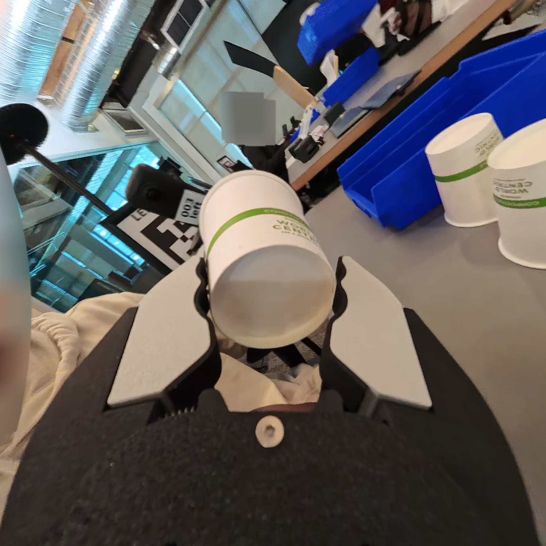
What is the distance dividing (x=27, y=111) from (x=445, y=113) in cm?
184.2

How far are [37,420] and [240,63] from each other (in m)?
1.500

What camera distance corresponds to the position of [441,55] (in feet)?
1.910

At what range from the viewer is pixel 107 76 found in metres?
2.758

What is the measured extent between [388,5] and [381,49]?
0.328m

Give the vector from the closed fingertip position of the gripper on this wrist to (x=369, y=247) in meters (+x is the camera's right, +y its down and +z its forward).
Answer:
(0.179, -0.038, 0.280)

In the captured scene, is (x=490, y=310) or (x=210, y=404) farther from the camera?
(x=490, y=310)

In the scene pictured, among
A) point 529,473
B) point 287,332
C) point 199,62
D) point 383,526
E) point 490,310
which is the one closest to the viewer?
point 383,526

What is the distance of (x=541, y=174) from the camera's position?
174 millimetres

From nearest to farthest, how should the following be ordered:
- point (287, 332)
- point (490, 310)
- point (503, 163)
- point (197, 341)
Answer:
point (197, 341)
point (287, 332)
point (503, 163)
point (490, 310)

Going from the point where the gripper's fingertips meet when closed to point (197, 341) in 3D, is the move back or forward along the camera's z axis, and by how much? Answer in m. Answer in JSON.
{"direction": "back", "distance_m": 0.070}

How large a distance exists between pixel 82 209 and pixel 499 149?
517.8cm

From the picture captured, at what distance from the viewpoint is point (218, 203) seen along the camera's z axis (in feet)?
0.478

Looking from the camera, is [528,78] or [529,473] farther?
[528,78]

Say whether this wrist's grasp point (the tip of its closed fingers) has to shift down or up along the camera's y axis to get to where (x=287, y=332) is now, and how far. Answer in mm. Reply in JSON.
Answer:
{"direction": "down", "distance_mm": 41}

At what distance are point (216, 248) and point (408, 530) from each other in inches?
4.14

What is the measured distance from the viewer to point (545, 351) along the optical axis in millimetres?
182

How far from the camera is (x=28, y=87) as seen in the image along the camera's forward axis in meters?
2.217

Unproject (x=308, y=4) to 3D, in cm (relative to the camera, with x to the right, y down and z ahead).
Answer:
(44.0, -330.2, 282.2)

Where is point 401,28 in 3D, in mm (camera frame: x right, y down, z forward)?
(448, -853, 798)

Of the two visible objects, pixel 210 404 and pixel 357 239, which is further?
pixel 357 239

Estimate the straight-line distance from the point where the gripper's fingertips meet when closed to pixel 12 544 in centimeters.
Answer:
12.6

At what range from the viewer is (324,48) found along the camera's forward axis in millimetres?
935

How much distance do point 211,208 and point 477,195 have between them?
318 millimetres

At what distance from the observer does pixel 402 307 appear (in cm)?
8.9

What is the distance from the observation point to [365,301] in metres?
0.091

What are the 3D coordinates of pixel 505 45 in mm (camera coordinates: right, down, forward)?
(353, -346, 348)
